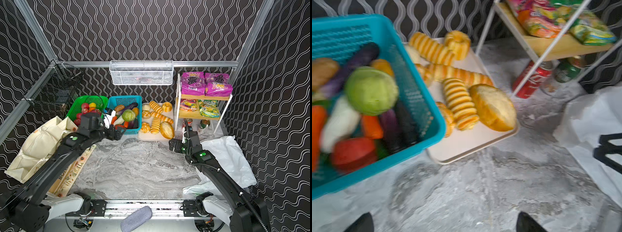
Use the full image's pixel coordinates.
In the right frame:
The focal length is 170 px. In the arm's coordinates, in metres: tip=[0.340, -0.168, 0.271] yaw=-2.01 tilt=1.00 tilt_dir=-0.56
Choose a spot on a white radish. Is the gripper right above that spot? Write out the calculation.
White radish: at (340, 123)
Where the gripper would land: (419, 229)
Gap right in the image ~ -0.169 m
Gap up in the image ~ 0.172 m
Image right, in the arm's axes = (cos(yaw), sin(yaw)) = (cos(-2.01), sin(-2.01)) = (-0.425, -0.905)
Image up, in the arm's axes = (-sin(yaw), cos(yaw)) = (0.905, -0.425)
Move = gap right * image right + gap up * image up = -0.169 * (-0.425, -0.905) + 0.172 * (0.905, -0.425) = (0.227, 0.080) m
Target = tip + move = (0.340, -0.168) + (0.227, 0.080) = (0.567, -0.088) m
Distance to move = sqrt(0.227**2 + 0.080**2) = 0.241 m
Lined up (within 0.02 m)? 0.241 >= 0.02, so no
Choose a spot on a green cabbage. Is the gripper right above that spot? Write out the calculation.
Green cabbage: at (371, 90)
Where the gripper would land: (419, 229)
Gap right in the image ~ -0.108 m
Gap up in the image ~ 0.212 m
Image right, in the arm's axes = (cos(yaw), sin(yaw)) = (cos(-2.01), sin(-2.01)) = (-0.425, -0.905)
Image up, in the arm's axes = (-sin(yaw), cos(yaw)) = (0.905, -0.425)
Move = gap right * image right + gap up * image up = -0.108 * (-0.425, -0.905) + 0.212 * (0.905, -0.425) = (0.238, 0.008) m
Target = tip + move = (0.340, -0.168) + (0.238, 0.008) = (0.578, -0.160) m
Distance to move = sqrt(0.238**2 + 0.008**2) = 0.238 m
Lined up (within 0.02 m)? 0.238 >= 0.02, so no
